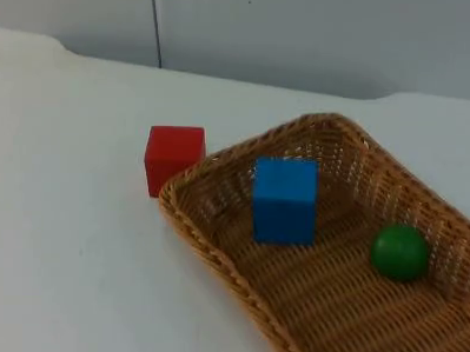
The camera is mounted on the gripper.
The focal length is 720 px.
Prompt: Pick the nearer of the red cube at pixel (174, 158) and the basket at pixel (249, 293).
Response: basket

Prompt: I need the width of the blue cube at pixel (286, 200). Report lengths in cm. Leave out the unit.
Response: 4.9

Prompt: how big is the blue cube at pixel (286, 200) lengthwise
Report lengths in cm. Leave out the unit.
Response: 7.0

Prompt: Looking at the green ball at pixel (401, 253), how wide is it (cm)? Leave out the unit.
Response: 4.3

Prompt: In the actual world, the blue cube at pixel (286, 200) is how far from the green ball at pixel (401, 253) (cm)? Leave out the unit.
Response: 9.6

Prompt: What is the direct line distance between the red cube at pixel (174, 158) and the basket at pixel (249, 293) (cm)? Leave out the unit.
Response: 17.8

